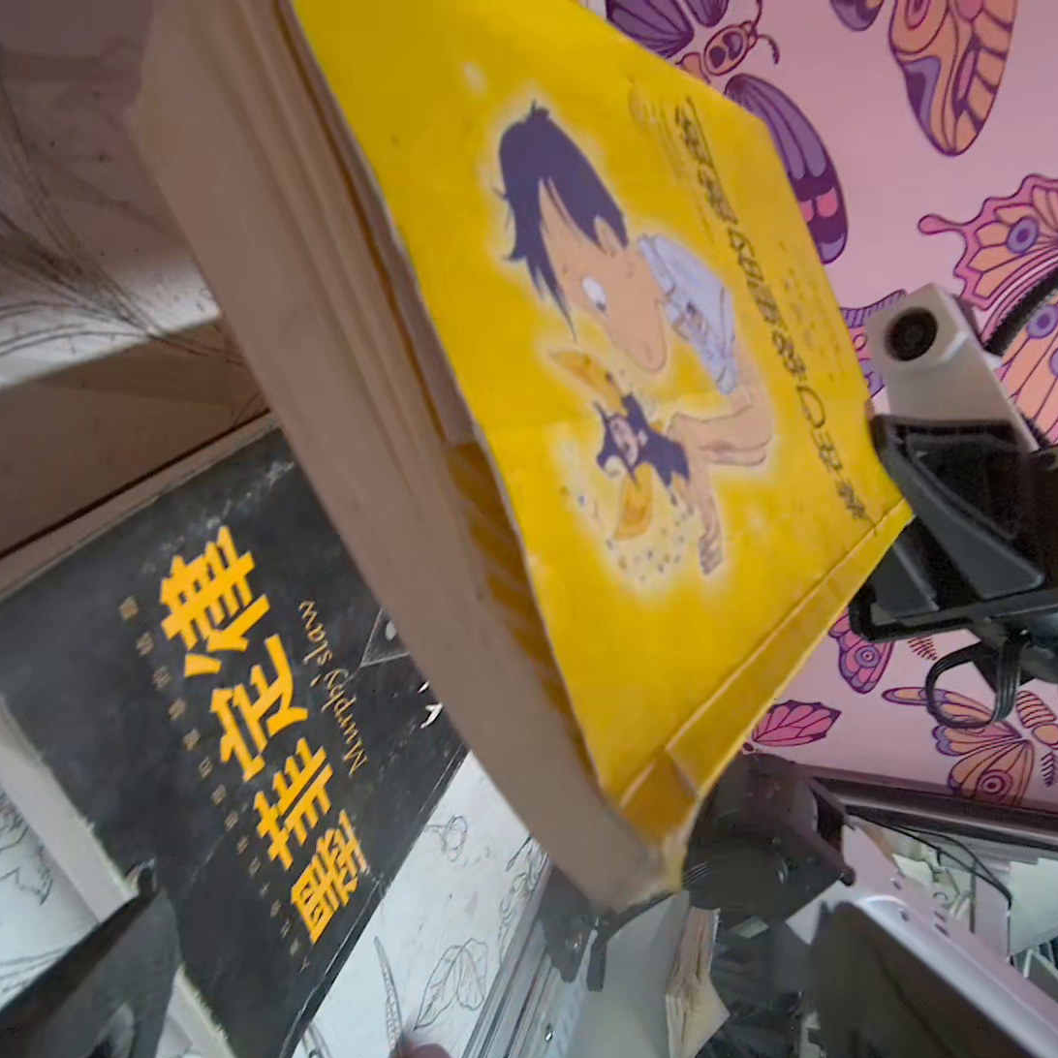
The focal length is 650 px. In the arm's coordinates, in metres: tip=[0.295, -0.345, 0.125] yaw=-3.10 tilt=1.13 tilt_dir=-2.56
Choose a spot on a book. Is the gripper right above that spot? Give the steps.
Book: pixel (180, 684)
Where the gripper would land: (141, 843)
Offset right in the picture ≈ 0.009 m
Offset up in the picture ≈ 0.028 m
Picture right, in the arm's axes = (cos(yaw), sin(yaw)) = (cos(-3.10), sin(-3.10)) = (-0.999, -0.042)
Picture up, in the arm's axes = (-sin(yaw), cos(yaw)) = (0.042, -0.999)
Move = offset right · picture right + offset up · picture up = 0.009 · (-0.999, -0.042) + 0.028 · (0.042, -0.999) = (-0.008, -0.028) m
Goal = tip + move = (0.295, -0.345) + (-0.008, -0.028) = (0.287, -0.373) m
Length of the move = √((-0.008)² + (-0.028)²) = 0.029 m
Lined up (within 0.02 m)? 0.029 ≥ 0.02, so no
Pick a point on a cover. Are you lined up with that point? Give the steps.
Cover: pixel (594, 211)
Where the gripper would land: (141, 843)
Offset right in the picture ≈ 0.036 m
Offset up in the picture ≈ 0.115 m
Picture right, in the arm's axes = (cos(yaw), sin(yaw)) = (cos(-3.10), sin(-3.10)) = (-0.999, -0.042)
Picture up, in the arm's axes = (-sin(yaw), cos(yaw)) = (0.042, -0.999)
Move = offset right · picture right + offset up · picture up = 0.036 · (-0.999, -0.042) + 0.115 · (0.042, -0.999) = (-0.031, -0.116) m
Goal = tip + move = (0.295, -0.345) + (-0.031, -0.116) = (0.264, -0.461) m
Length of the move = √((-0.031)² + (-0.116)²) = 0.120 m
Lined up (within 0.02 m)? 0.120 ≥ 0.02, so no
